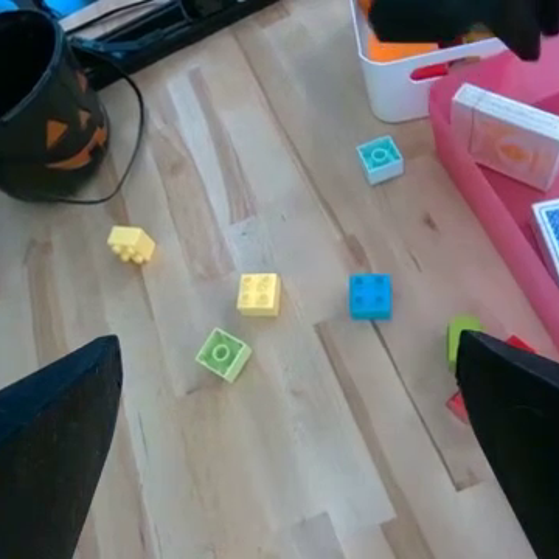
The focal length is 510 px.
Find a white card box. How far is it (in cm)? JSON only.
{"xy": [517, 138], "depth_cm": 39.2}
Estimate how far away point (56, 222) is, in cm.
55.6
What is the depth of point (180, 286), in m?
0.48
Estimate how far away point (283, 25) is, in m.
0.60
